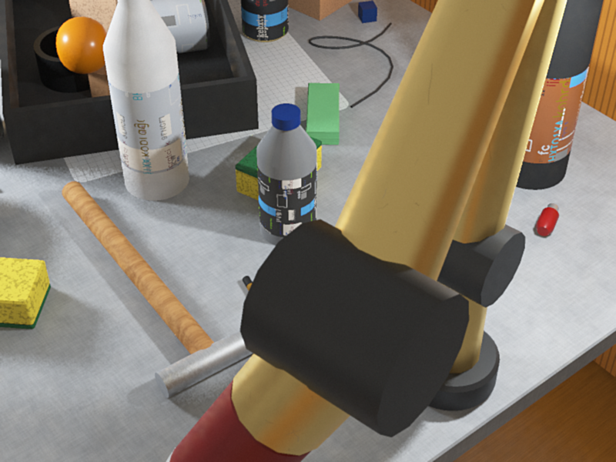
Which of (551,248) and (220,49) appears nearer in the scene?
(551,248)

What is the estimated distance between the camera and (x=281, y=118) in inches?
40.60

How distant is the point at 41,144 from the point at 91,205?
0.14 meters

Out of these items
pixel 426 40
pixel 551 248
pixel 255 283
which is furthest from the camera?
pixel 551 248

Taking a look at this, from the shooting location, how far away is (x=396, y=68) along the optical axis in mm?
1386

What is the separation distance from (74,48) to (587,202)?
0.64 m

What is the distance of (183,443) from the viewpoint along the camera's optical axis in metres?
0.53

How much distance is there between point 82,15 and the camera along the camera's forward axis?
1.44 meters

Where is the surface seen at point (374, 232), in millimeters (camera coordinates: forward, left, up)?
(460, -30, -1)

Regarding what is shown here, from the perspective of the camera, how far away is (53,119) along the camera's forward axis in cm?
120.3

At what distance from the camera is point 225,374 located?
0.99 meters

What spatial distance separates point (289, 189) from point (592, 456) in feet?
2.81

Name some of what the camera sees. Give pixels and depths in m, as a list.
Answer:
- plug [547, 219]: 1.128 m

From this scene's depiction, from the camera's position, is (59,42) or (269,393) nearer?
(269,393)

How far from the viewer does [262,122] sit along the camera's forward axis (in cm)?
129.6

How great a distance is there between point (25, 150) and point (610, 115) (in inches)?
33.35

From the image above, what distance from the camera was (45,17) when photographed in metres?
1.48

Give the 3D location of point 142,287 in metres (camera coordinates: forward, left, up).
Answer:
(1.053, 0.170, -0.058)
